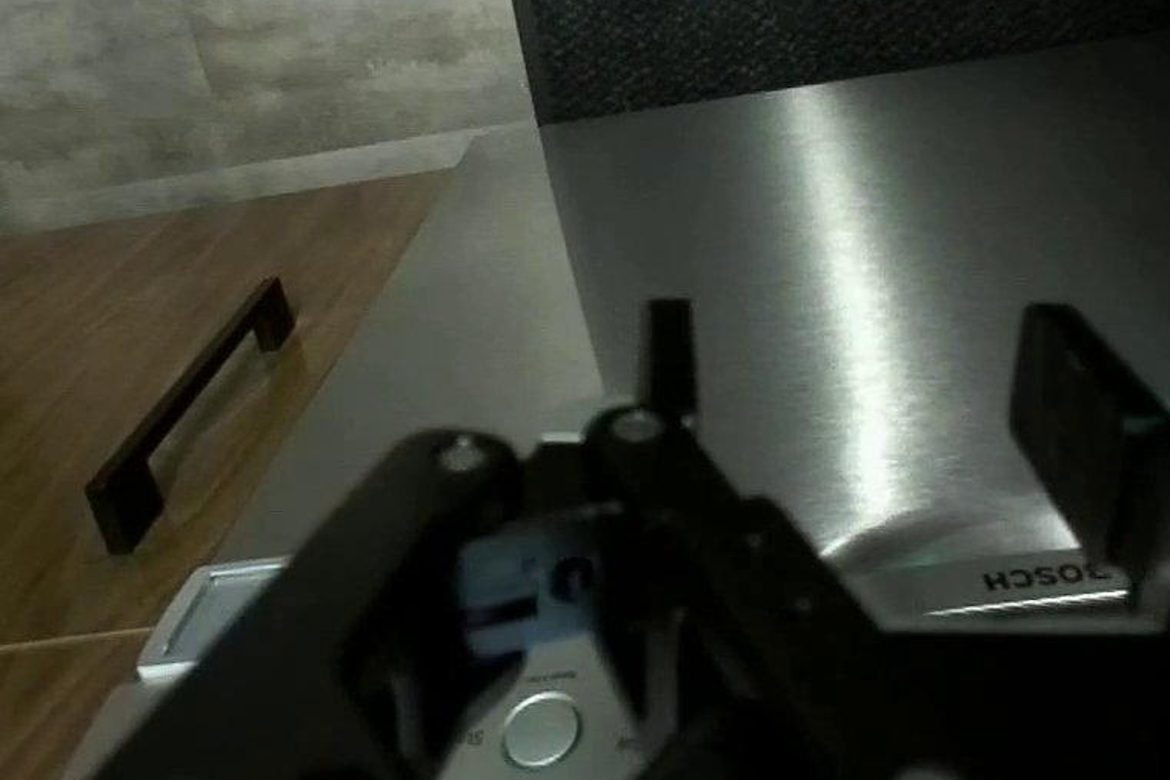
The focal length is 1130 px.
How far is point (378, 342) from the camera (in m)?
0.58
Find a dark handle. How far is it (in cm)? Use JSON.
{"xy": [123, 493], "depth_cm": 47.3}
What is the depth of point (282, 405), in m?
0.58
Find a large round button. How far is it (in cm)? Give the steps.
Location: (540, 728)
Opposite edges: (503, 730), (580, 730)
Span in the image = 580 - 503 = 77 px
Real span ~ 2.1 cm
Depth = focal length * real span / span in the image = 1130 * 2.1 / 77 = 30.8 cm
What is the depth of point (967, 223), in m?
0.61
